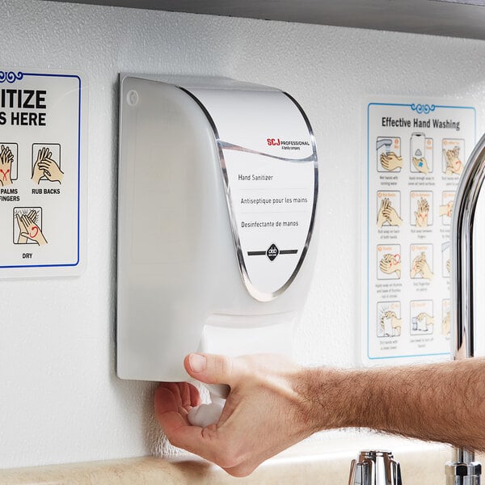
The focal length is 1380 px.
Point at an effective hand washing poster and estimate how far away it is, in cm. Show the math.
Position in the image: (411, 225)
Endpoints: (401, 360), (420, 101)
Apparent size = √((420 - 401)² + (360 - 101)²) = 260 px
Real size ≈ 23.5 cm
Distance from the camera = focal length × real size / apparent size = 1380 × 23.5 / 260 = 124.7 cm
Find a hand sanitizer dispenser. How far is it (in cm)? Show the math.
Position in the image: (211, 221)
Endpoints: (187, 378), (223, 80)
Apparent size = √((223 - 187)² + (378 - 80)²) = 300 px
Real size ≈ 23.2 cm
Distance from the camera = focal length × real size / apparent size = 1380 × 23.2 / 300 = 106.7 cm
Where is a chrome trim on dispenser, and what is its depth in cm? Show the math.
Position in the image: (230, 208)
Endpoints: (279, 91), (279, 293)
Apparent size = 293 - 91 = 202 px
Real size ≈ 15.4 cm
Distance from the camera = focal length × real size / apparent size = 1380 × 15.4 / 202 = 105.2 cm
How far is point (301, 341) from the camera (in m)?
1.20
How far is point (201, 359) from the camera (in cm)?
104.4
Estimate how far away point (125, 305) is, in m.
1.10
